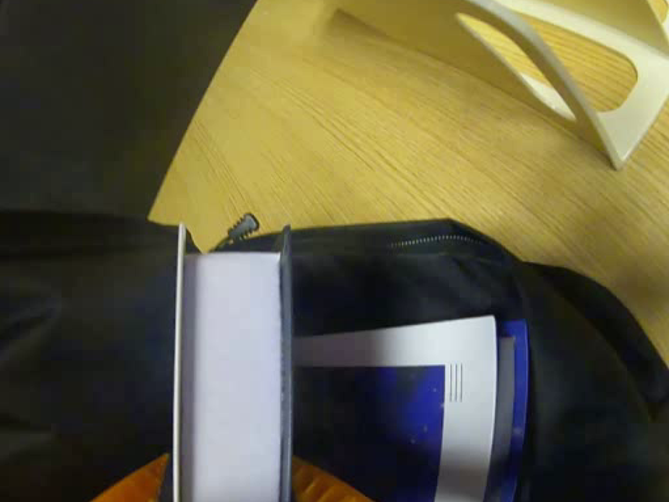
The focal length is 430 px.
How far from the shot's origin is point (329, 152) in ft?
1.09

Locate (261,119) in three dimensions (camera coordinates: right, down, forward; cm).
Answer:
(-6.9, -15.7, 42.1)

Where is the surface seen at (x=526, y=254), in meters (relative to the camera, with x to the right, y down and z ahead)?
(0.100, -0.001, 0.200)

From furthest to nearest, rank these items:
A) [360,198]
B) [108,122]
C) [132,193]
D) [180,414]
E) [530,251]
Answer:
[132,193]
[108,122]
[360,198]
[530,251]
[180,414]

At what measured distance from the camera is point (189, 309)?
0.387 feet

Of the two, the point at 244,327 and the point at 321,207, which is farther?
the point at 321,207

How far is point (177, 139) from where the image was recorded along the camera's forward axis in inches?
22.70

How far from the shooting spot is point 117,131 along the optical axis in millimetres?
503

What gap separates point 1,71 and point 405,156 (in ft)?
1.47

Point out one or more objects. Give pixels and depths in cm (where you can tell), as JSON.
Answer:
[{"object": "white book", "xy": [228, 392], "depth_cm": 11.0}, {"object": "blue-and-white book", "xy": [418, 405]}]

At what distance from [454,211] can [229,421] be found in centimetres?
18.3

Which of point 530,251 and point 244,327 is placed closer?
point 244,327

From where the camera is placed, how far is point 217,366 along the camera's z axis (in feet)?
0.37

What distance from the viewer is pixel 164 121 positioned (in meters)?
0.54

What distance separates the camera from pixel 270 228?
37.8 cm

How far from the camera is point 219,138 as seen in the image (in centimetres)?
48.8

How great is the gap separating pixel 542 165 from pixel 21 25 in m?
0.51

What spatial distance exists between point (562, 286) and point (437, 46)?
0.16m
